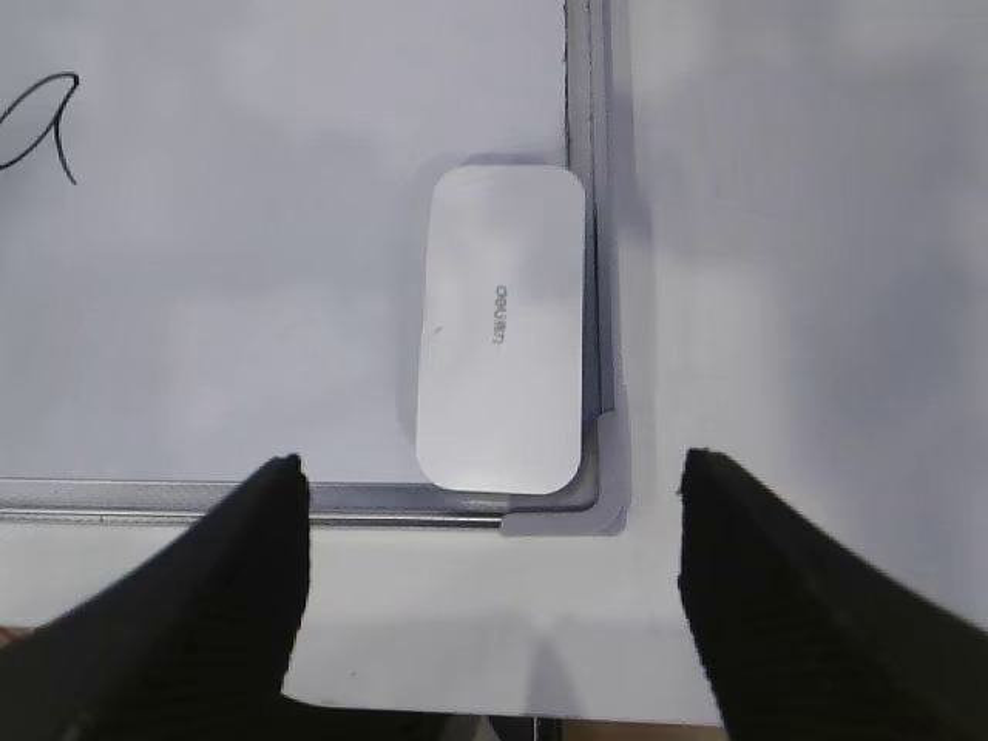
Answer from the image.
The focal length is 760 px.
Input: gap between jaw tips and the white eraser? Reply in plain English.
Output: 17.2 cm.
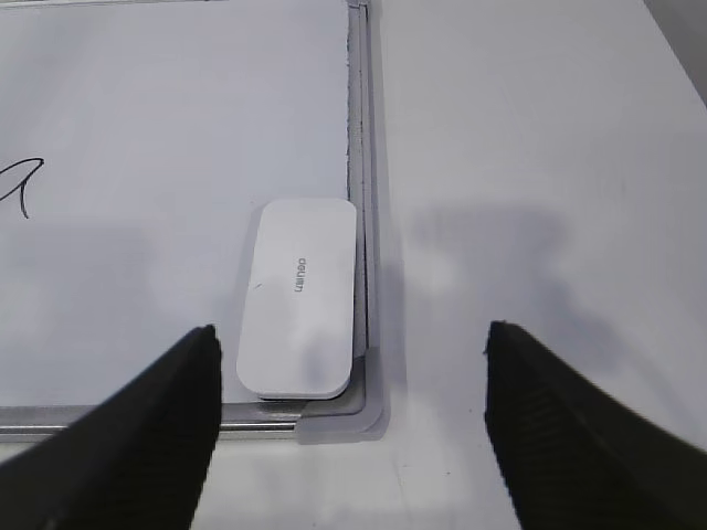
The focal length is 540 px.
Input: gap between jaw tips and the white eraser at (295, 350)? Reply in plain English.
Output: 17.2 cm.
